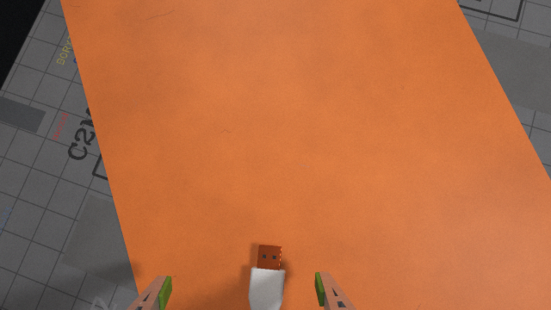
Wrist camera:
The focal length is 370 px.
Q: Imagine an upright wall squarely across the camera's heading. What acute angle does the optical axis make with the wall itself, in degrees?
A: 12 degrees
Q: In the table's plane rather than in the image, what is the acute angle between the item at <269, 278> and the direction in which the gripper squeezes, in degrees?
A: 84 degrees
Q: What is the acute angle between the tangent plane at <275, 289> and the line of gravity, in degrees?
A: 90 degrees
